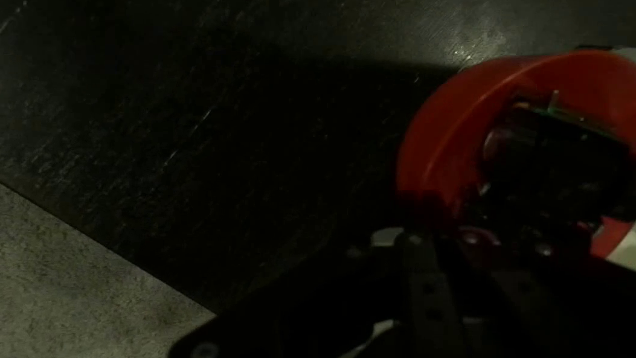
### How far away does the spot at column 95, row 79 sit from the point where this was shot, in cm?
36.3 centimeters.

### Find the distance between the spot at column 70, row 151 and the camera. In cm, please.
37.8 centimeters.

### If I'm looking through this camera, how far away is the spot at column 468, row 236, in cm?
12.8 centimeters.

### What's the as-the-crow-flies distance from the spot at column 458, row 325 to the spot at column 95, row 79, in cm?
36.2 centimeters.

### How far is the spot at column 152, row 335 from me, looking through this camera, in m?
0.925 meters.

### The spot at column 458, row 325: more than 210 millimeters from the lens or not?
Nope.

